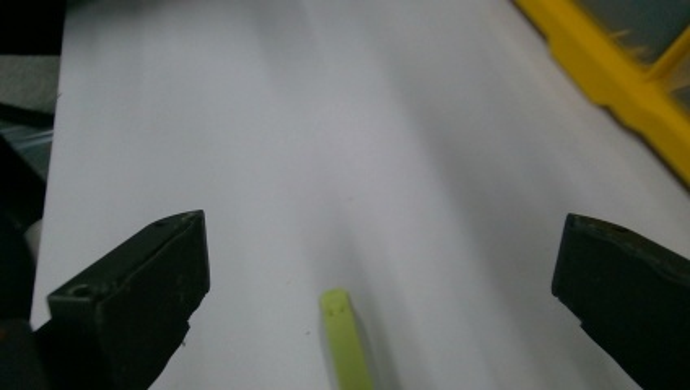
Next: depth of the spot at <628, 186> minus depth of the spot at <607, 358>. ~0.038 meters.
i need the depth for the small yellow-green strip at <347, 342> ~0.154 meters.
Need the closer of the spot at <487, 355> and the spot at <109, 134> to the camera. The spot at <487, 355>.
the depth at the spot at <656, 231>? ~0.176 meters.
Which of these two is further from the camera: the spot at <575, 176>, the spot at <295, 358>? The spot at <575, 176>.
